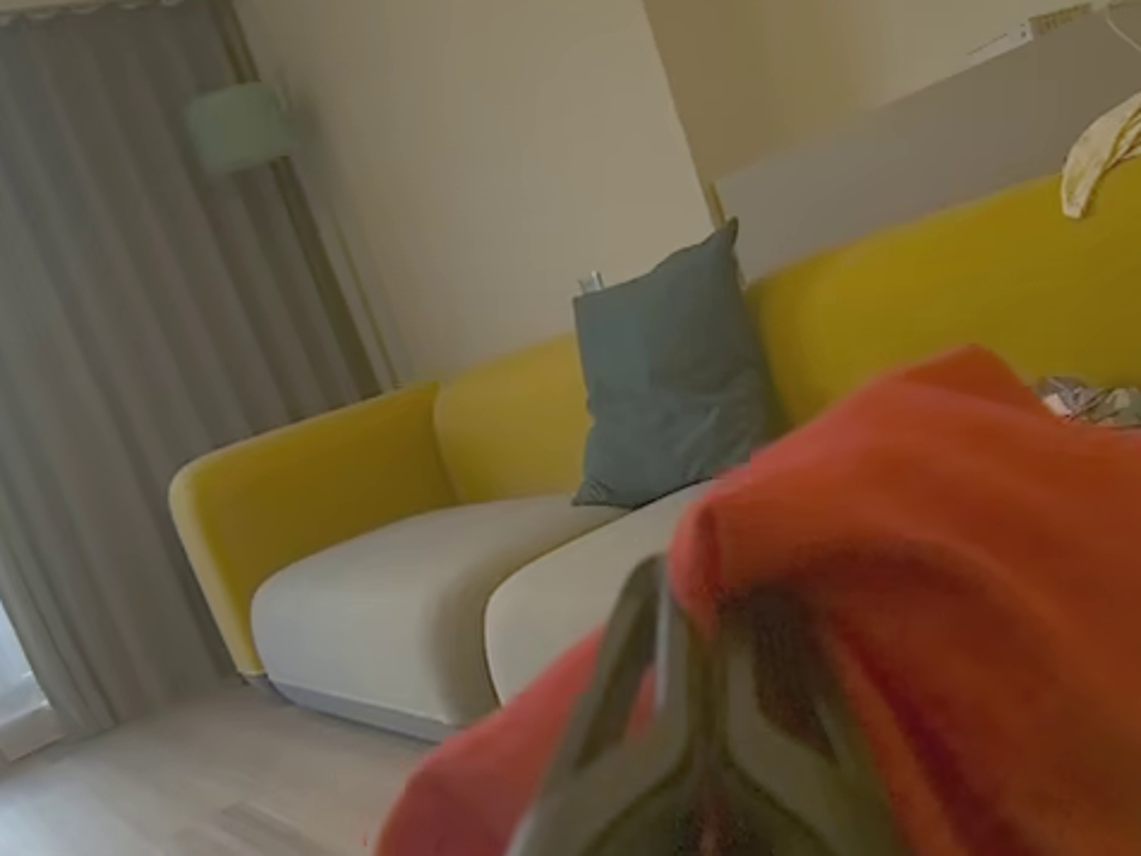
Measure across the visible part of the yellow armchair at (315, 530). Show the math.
Real span: about 61.9 cm
Edges: (197, 578), (446, 478)
Span in the image = sqrt((446 - 197)^2 + (578 - 478)^2) = 268 px
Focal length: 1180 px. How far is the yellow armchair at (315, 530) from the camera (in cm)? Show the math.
Distance from the camera = focal length * real span / span in the image = 1180 * 61.9 / 268 = 272.5 cm
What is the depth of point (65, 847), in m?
2.309
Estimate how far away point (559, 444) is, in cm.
246.4
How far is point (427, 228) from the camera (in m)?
3.213
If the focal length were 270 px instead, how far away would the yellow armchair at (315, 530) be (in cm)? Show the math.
Distance from the camera = focal length * real span / span in the image = 270 * 61.9 / 268 = 62.4 cm
